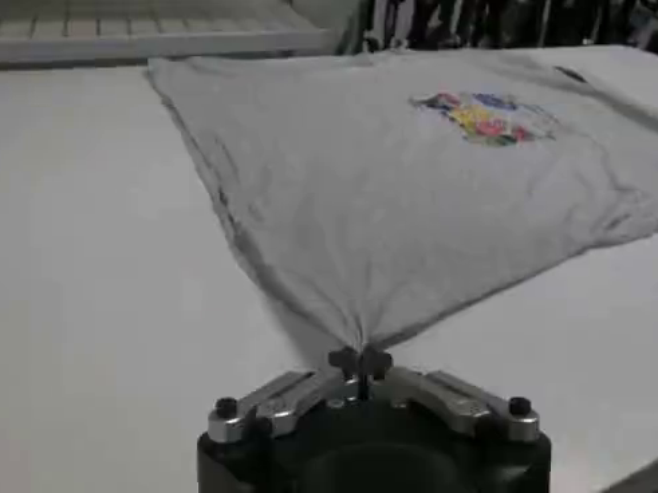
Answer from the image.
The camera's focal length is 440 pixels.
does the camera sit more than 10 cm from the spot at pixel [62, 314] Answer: yes
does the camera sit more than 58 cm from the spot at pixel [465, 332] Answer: no
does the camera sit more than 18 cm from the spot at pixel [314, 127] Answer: yes
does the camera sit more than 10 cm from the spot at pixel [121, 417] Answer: yes
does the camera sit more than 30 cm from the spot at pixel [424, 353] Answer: no
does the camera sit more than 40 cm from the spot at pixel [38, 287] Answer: no
